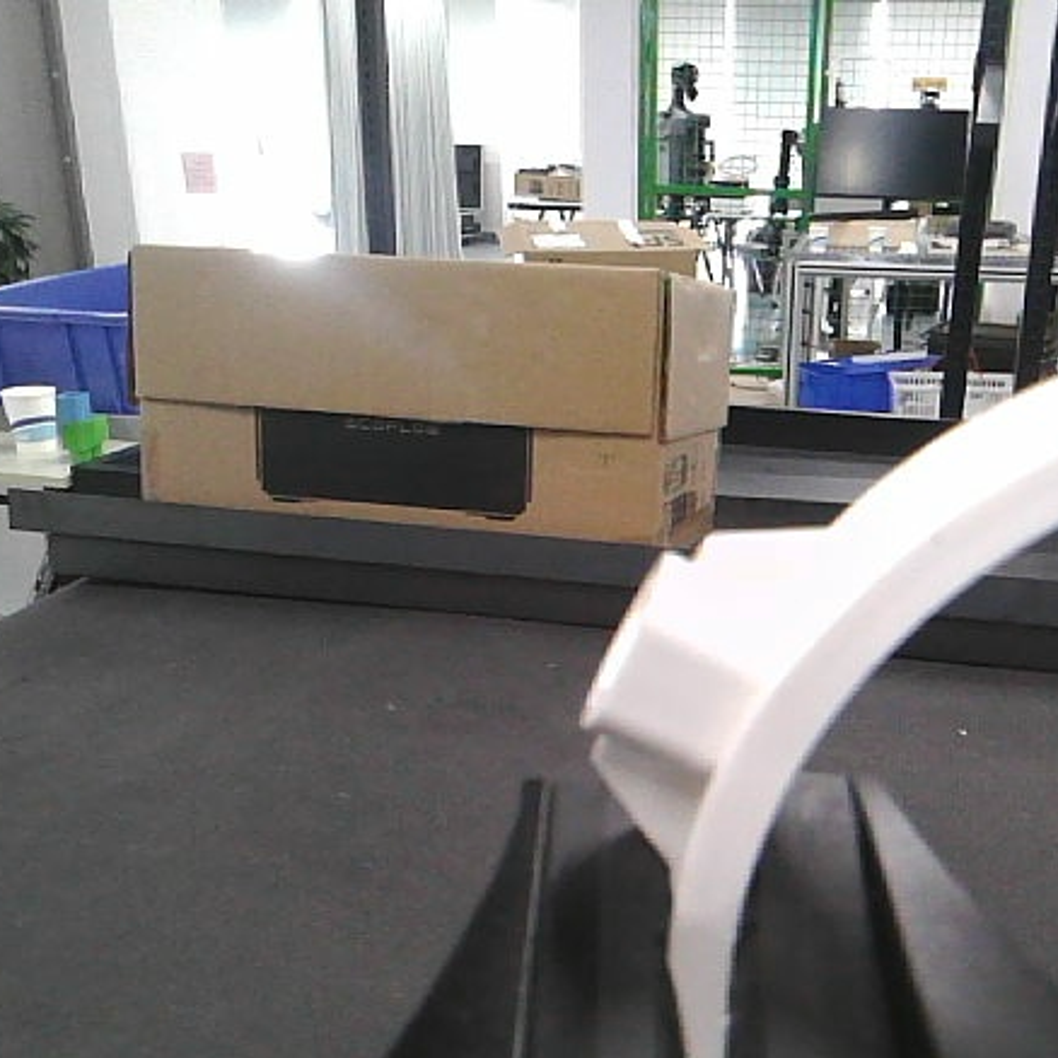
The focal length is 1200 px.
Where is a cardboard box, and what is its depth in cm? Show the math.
Pixel: (544, 399)
Endpoints: (137, 379), (725, 411)
Span in the image = sqrt((725 - 137)^2 + (411 - 379)^2) = 589 px
Real span ≈ 49.1 cm
Distance from the camera = focal length * real span / span in the image = 1200 * 49.1 / 589 = 100.0 cm
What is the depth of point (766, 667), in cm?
8.4
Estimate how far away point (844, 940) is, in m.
0.087
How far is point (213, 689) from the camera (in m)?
0.862
